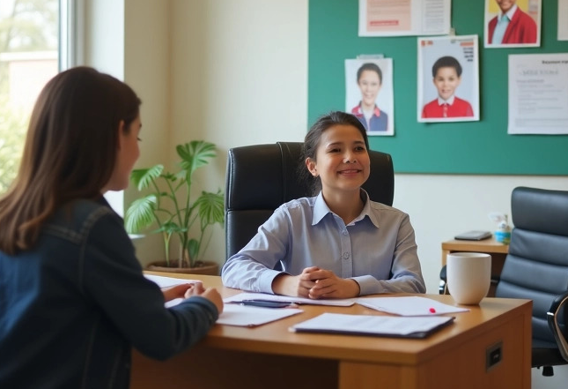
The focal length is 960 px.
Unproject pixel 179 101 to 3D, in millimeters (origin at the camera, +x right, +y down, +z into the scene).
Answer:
(-543, -482, 5051)

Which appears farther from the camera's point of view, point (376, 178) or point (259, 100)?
point (259, 100)

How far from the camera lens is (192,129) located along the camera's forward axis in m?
5.01

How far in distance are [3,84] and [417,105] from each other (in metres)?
1.87

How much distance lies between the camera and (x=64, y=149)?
1680 mm

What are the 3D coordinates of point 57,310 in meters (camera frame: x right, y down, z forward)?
(-0.37, 0.19, 1.61)

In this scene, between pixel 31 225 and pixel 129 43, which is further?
pixel 129 43

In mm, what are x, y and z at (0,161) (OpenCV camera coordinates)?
(-1262, -146, 4390)

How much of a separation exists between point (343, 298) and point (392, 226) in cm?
48

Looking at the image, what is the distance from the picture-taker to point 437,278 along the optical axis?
4.54 meters

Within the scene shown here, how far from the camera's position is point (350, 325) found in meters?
1.82

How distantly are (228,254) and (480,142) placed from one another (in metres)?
1.79

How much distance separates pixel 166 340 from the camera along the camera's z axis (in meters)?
1.66

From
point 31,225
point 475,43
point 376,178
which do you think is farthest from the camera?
point 475,43

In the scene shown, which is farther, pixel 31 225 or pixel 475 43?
pixel 475 43

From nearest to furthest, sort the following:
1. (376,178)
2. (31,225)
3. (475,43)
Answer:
(31,225) < (376,178) < (475,43)

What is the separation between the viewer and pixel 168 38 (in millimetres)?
5057

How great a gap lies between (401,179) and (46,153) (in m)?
3.00

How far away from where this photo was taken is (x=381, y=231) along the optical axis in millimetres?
2699

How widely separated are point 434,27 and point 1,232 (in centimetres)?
310

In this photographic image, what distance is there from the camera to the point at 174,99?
5.06m

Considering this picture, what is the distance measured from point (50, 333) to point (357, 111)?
3125 mm

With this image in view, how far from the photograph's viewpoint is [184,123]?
503 cm
